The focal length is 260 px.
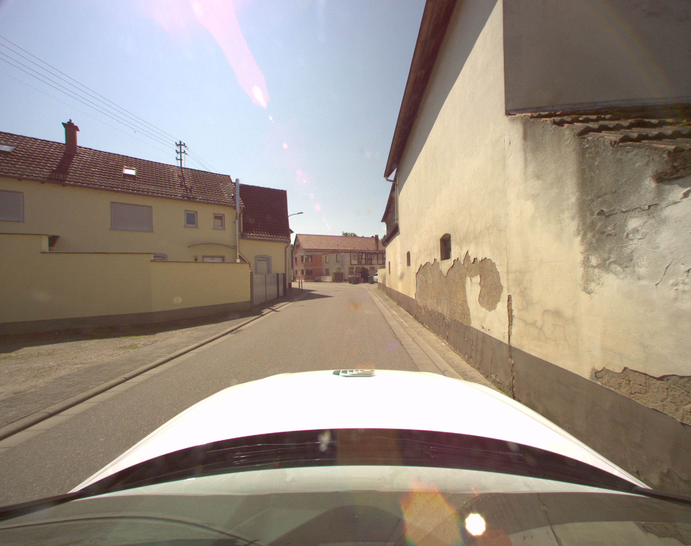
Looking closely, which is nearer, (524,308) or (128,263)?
(524,308)

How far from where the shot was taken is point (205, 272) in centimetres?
1010

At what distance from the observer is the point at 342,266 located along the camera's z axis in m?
46.4

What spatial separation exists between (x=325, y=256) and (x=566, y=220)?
49.8 m

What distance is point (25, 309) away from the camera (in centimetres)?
742

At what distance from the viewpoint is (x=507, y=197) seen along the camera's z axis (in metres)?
2.81

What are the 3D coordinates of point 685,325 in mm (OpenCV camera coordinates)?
(1772, 284, 1367)

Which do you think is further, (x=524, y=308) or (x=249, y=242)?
(x=249, y=242)

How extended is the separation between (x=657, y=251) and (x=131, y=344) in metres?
8.64

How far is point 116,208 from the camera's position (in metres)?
13.2

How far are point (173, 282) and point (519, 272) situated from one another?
10.3m

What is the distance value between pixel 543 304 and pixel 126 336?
9.16 m

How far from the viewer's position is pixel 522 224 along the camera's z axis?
258 centimetres

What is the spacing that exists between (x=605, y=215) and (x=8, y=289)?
12.7 metres

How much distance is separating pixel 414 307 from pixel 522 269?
544cm

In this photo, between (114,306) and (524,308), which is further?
(114,306)

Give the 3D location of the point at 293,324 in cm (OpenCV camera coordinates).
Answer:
(-176, 163, 804)

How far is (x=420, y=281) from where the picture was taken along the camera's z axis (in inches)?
283

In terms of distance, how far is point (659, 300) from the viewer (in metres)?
1.48

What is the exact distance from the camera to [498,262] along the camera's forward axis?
120 inches

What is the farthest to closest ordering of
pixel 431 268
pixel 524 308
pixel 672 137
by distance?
pixel 431 268, pixel 524 308, pixel 672 137

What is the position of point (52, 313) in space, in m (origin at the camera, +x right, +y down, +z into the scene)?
(-8.79, 1.21, 7.64)

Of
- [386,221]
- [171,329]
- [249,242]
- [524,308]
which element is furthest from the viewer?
[386,221]
